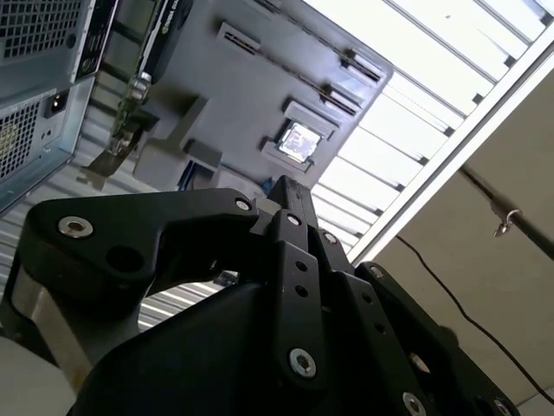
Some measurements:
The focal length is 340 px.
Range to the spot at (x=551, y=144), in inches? 46.9 inches
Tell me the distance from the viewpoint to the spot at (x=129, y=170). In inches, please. 15.1 inches
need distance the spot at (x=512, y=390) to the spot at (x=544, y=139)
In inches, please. 72.2 inches
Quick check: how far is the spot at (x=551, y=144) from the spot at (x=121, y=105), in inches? 56.6 inches
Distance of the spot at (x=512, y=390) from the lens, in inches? 86.1 inches
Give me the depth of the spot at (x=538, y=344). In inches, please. 75.8 inches
